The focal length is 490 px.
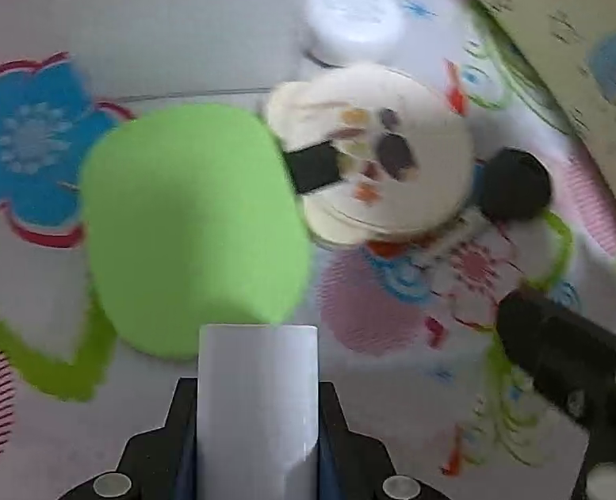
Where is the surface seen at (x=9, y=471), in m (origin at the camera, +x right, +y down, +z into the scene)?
(-0.100, 0.076, 0.130)

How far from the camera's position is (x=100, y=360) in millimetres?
148

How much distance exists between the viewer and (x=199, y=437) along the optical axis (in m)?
0.09

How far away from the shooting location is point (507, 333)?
11.2cm

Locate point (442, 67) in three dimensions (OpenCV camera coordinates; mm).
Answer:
(63, -83, 206)

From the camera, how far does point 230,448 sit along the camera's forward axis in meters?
0.09

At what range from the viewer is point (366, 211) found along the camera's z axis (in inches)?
6.63

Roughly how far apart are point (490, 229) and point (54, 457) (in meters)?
0.18

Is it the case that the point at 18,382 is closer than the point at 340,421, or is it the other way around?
the point at 340,421

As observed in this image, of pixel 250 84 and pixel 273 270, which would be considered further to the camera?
pixel 250 84

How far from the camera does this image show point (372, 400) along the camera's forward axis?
157mm

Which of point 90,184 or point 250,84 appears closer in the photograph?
point 90,184

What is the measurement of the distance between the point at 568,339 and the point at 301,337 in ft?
0.19

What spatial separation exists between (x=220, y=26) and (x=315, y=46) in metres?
0.05

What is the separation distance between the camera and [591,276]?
18.5cm

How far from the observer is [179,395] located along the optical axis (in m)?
0.10

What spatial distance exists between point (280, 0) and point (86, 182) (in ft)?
0.31

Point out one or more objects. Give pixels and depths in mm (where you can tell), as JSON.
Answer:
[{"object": "cream round tin", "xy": [376, 166], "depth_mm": 174}, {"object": "green oval case", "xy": [193, 221], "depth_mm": 160}, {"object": "white charger plug", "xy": [258, 418], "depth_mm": 94}, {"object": "white round lid", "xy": [352, 11], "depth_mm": 185}, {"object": "clear plastic box", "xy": [182, 30]}, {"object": "black-headed key", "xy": [515, 185], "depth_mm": 181}]
